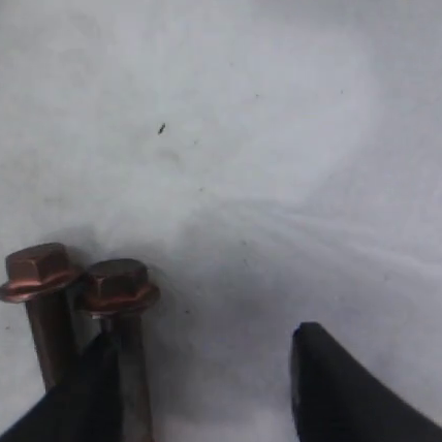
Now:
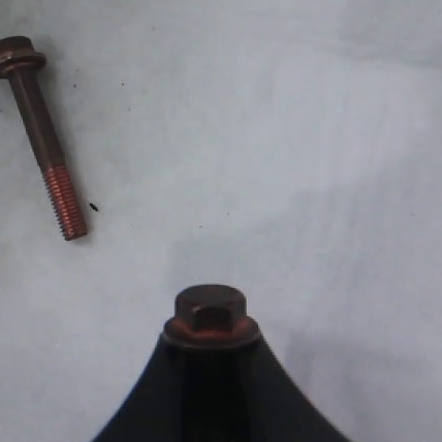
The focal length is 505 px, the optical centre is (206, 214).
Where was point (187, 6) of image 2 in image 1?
[301, 235]
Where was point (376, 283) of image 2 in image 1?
out of view
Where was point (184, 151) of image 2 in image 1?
[262, 435]
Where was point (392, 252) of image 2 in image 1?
out of view
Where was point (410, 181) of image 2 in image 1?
out of view
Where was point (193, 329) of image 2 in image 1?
moved
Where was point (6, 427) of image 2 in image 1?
out of view
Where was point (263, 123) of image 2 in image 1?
hidden
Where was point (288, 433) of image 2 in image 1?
on the gripper
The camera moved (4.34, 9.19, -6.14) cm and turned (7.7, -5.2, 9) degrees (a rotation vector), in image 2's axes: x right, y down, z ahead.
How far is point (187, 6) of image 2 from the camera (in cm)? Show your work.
Same point in image 1: (301, 235)
Lens distortion: small
Corrected for the turn = (301, 235) rotated by (-7.7, 5.2, -9) degrees = (359, 285)
Shift in y = 285 - 6 = 279 px
Pixels from centre = 285 - 214 = 71 px
Depth = (focal length × move down - pixels from centre × move ahead) / shift = (505 × 9.19 - 71 × (-6.14)) / 279 = (4640.95 - (-435.94)) / 279 = 5076.89 / 279 = 18.2 cm
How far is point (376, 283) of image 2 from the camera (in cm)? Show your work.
Same point in image 1: out of view, so can't triangulate
Depth ≈ 17.7 cm
